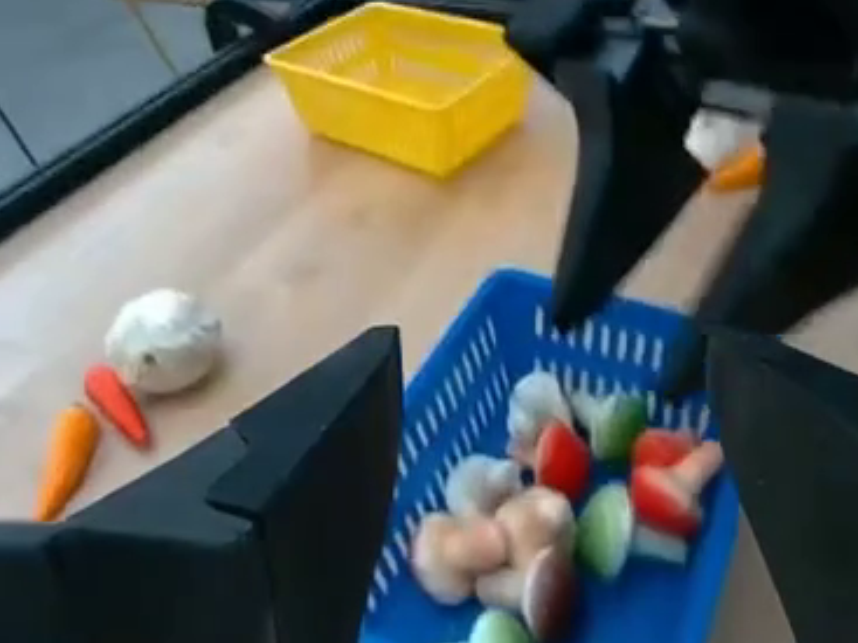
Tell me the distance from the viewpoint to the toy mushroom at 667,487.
Roughly 25.8 cm
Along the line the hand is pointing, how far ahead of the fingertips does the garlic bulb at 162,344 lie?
Roughly 19.4 cm
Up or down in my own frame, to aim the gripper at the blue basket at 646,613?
Down
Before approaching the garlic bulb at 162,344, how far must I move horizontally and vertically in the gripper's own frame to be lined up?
14.9 cm to the left, 9.9 cm down
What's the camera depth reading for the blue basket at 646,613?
Roughly 24.8 cm
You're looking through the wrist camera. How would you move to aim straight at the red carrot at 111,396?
17.5 cm to the left, 12.3 cm down
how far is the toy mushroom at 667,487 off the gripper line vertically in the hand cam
11.2 cm down
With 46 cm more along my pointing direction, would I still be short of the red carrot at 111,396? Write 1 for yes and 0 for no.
0
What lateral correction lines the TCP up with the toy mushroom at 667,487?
5.2 cm to the right
